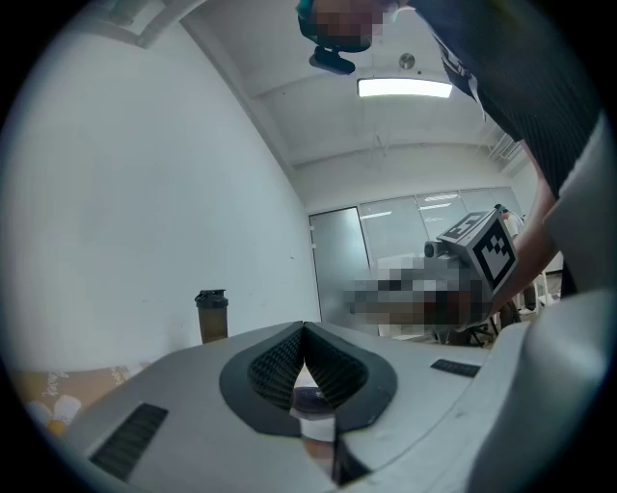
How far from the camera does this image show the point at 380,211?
8.030 ft

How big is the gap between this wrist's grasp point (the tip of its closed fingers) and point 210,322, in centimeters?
38.5

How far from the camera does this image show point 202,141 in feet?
1.780

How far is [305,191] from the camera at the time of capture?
2846mm

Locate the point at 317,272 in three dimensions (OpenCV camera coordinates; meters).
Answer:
(0.152, 0.430, 2.473)

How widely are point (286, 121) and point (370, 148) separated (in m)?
1.800

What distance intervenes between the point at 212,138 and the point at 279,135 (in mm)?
2013

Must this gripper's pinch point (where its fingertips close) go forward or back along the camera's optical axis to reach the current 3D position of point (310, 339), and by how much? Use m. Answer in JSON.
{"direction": "back", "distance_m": 0.019}

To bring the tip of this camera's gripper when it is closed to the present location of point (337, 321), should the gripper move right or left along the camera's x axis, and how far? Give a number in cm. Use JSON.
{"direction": "right", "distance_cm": 46.7}

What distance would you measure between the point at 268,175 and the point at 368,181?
2091mm

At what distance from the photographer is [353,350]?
6.4 centimetres

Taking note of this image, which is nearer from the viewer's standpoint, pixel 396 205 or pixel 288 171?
pixel 396 205

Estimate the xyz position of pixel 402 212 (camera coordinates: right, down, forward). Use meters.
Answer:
(1.705, -0.636, 2.348)

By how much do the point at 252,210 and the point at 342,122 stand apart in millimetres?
2455

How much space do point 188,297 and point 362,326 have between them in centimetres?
239.6

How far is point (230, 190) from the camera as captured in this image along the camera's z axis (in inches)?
30.18

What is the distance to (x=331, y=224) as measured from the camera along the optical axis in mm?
2627

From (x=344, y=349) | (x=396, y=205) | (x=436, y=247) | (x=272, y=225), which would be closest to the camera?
(x=344, y=349)

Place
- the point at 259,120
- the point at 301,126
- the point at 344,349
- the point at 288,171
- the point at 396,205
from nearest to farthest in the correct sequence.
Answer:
the point at 344,349 < the point at 259,120 < the point at 301,126 < the point at 396,205 < the point at 288,171

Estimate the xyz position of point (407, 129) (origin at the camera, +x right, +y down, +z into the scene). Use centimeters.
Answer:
(201.2, -241.3, 214.3)

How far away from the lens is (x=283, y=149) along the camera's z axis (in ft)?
7.706

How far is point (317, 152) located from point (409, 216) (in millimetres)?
2157

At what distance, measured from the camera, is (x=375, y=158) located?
103.56 inches

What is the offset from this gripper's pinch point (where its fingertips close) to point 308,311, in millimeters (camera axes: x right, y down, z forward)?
(-18, 763, 1637)

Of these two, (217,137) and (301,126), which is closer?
(217,137)

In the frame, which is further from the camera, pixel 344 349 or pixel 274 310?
pixel 274 310

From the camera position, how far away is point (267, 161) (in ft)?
4.401
